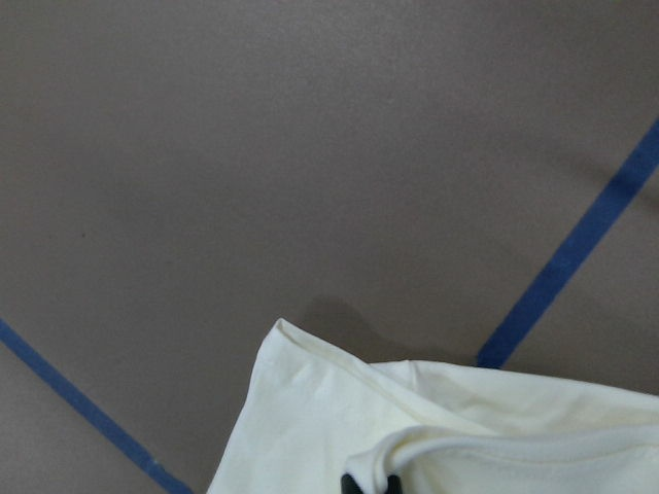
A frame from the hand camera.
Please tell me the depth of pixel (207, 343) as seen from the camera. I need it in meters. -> 0.221 m
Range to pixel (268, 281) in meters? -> 0.211 m
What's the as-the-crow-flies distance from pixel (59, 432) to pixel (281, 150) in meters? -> 0.190 m
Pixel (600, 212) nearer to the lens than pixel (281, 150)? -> yes
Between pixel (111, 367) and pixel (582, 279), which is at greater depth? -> pixel (111, 367)
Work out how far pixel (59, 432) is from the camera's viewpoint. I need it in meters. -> 0.249 m
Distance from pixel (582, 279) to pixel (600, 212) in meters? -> 0.025 m
